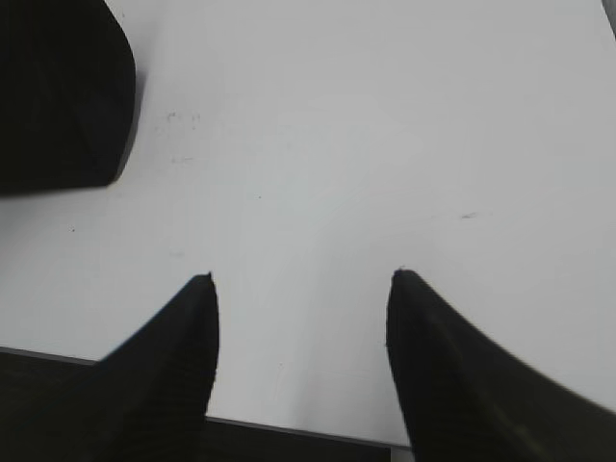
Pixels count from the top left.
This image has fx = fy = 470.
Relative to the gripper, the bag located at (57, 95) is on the left.
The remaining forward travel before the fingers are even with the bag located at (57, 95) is 25.7 cm.
